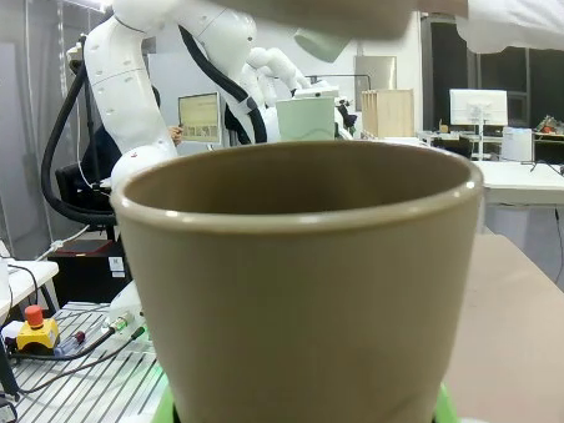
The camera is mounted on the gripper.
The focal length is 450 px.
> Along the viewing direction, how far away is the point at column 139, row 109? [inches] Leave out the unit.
32.8
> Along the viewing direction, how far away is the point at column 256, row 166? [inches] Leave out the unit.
4.5
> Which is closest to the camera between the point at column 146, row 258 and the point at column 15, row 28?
point at column 146, row 258
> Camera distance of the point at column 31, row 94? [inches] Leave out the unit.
136.0
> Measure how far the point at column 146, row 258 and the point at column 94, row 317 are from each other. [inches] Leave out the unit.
40.9
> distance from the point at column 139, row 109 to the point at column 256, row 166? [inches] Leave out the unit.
31.2
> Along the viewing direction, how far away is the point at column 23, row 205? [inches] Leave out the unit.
133.3
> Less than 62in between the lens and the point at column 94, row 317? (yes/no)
Yes
